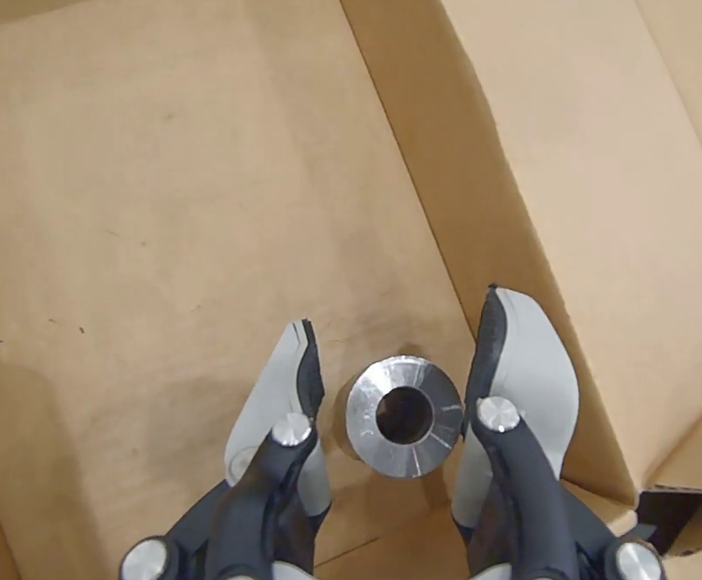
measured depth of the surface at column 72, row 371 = 6.8 inches.
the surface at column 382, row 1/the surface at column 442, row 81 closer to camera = The surface at column 442, row 81.
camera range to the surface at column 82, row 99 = 7.7 inches.
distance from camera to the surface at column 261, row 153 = 7.7 inches.
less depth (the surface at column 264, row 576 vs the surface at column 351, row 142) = The surface at column 264, row 576.
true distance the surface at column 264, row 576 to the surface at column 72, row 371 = 5.8 inches.
